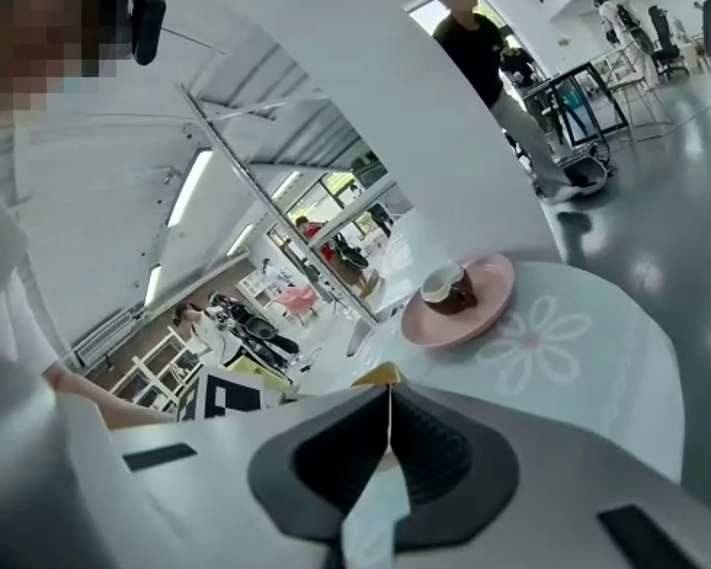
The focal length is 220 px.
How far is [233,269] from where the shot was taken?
4.599 m

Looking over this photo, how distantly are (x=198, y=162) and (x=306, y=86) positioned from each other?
59.64 inches

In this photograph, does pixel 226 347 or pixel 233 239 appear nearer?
pixel 226 347

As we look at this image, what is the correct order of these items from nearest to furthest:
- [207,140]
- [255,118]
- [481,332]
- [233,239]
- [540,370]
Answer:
[540,370] < [481,332] < [255,118] < [207,140] < [233,239]

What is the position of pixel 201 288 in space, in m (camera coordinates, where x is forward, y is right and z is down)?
(4.489, -3.433, 0.127)

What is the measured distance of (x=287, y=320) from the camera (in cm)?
435.8

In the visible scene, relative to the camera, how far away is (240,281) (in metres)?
4.540

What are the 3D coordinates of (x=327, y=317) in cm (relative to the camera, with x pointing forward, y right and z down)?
(379.0, -48.0, 57.7)

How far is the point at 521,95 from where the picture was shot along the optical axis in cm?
195.0

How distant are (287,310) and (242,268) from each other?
1448 mm

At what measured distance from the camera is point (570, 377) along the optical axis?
15.8 cm

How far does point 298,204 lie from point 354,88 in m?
4.516

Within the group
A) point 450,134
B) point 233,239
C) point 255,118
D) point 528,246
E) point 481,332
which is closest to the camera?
point 481,332

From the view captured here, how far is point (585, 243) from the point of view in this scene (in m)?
0.842

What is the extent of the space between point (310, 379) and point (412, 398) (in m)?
2.684

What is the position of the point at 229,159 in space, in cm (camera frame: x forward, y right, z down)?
(72.2, -49.5, -46.4)

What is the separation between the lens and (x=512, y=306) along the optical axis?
297mm

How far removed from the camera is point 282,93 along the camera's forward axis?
1.030 meters

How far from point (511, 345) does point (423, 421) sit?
10.17 inches

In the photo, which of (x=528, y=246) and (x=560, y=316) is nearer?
(x=560, y=316)

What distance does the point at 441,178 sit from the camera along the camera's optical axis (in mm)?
405

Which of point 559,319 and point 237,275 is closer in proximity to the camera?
point 559,319

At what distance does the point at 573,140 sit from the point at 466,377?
3.026 meters
